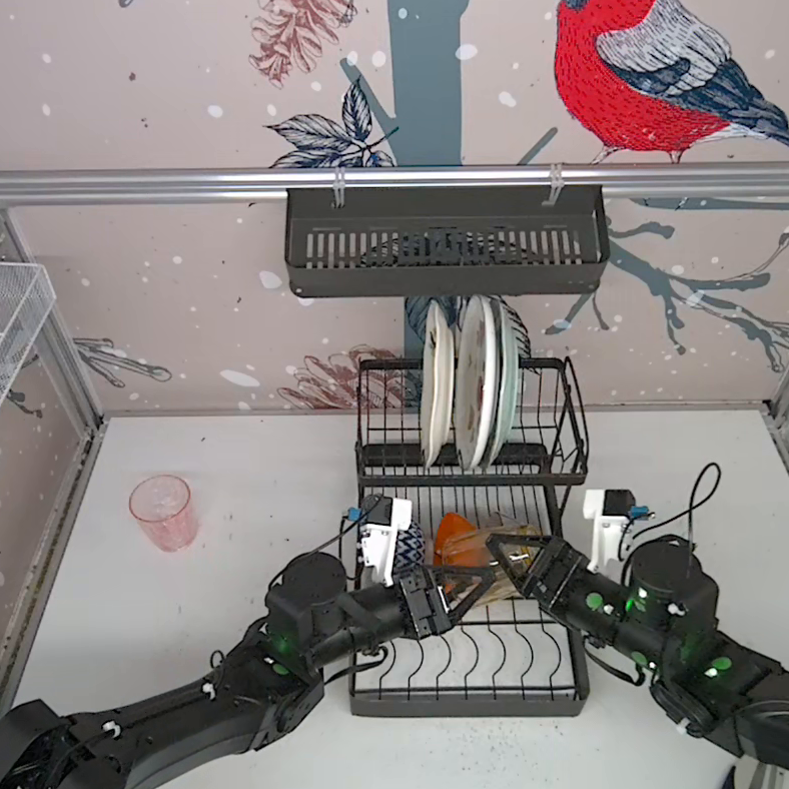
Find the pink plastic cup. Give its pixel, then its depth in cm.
(167, 505), 103.1 cm
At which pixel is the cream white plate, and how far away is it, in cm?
(438, 351), 76.2 cm
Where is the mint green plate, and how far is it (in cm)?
(495, 339), 76.7 cm
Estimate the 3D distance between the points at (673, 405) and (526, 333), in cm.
31.2
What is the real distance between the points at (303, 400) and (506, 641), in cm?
56.1
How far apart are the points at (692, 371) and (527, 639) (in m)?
0.577
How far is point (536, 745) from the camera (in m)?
0.874
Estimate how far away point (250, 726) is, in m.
0.597
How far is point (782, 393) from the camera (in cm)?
124.0
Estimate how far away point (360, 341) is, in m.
1.186
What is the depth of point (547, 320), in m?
1.156
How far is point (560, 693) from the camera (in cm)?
91.2
